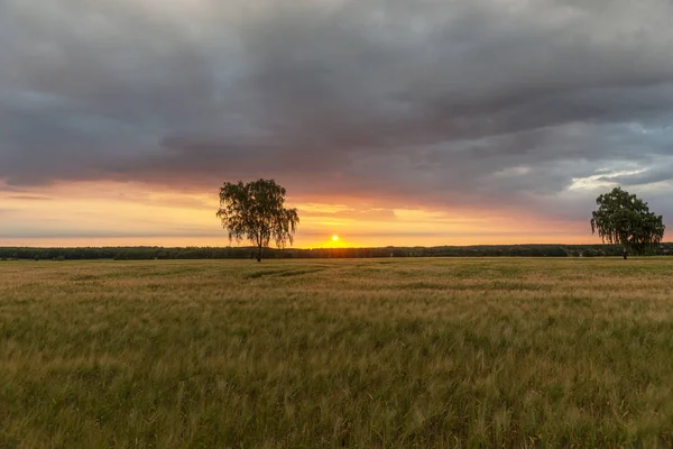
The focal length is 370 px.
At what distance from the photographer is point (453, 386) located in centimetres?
476

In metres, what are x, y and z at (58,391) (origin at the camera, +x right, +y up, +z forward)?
(-3.40, -2.04, 4.48)

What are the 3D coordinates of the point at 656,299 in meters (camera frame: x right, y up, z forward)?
(11.93, -2.78, 13.65)

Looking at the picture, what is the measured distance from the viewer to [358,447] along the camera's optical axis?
3357 millimetres

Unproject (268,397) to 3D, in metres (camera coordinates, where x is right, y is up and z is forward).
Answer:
(-0.82, -2.09, 4.42)

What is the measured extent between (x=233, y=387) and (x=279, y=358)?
147 cm

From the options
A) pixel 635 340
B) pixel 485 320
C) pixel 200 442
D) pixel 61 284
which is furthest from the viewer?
pixel 61 284

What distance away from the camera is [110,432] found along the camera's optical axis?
3547 mm

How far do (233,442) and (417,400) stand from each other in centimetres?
210

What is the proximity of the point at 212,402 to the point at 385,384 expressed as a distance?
85.5 inches

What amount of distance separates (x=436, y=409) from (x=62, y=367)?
5341mm

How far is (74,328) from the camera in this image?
8.45 meters

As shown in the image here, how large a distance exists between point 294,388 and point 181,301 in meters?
9.76

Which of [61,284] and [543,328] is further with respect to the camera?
[61,284]

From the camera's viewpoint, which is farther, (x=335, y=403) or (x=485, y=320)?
(x=485, y=320)

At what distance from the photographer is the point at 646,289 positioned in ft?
63.5

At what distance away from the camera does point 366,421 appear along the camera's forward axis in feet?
12.6

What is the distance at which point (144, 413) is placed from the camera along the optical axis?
13.5 ft

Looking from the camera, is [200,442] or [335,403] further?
[335,403]

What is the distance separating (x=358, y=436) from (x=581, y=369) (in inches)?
156

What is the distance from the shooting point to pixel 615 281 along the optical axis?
2483 cm

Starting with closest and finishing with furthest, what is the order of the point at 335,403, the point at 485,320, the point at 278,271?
the point at 335,403, the point at 485,320, the point at 278,271

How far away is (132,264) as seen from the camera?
182ft
